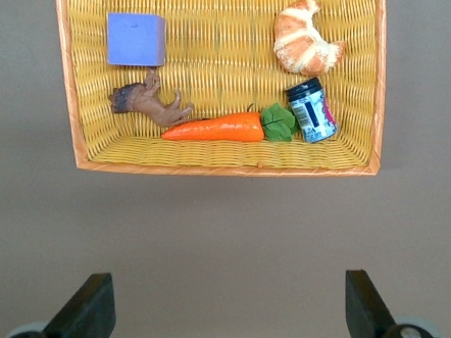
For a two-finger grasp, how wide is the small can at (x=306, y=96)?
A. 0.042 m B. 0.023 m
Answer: A. 0.042 m
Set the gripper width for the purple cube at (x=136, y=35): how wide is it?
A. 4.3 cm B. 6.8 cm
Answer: B. 6.8 cm
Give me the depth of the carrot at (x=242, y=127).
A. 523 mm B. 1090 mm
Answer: A. 523 mm
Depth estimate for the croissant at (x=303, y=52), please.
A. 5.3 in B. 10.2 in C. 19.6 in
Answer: C. 19.6 in
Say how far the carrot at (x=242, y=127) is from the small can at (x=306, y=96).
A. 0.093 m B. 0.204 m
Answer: A. 0.093 m
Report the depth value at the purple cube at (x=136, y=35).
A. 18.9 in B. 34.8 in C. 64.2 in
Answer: A. 18.9 in
